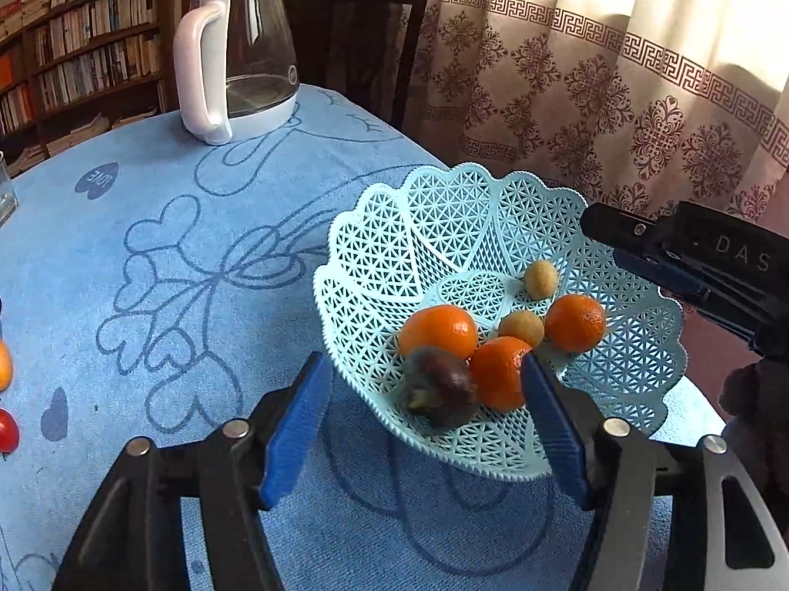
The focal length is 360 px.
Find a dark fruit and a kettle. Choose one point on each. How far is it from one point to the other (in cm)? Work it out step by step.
Dark fruit: pixel (437, 390), depth ≈ 15.0 cm
Kettle: pixel (235, 54), depth ≈ 29.5 cm
Gap across the image ≈ 34.3 cm
Depth gap = 29.5 − 15.0 = 14.5 cm
Distance = √(gap across the image² + depth gap²) = √(34.3² + 14.5²) = 37.2 cm
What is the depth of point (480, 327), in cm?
22.1
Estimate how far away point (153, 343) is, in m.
0.169
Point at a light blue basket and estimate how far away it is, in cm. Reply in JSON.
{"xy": [457, 237], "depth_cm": 26.0}
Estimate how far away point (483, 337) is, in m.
0.215
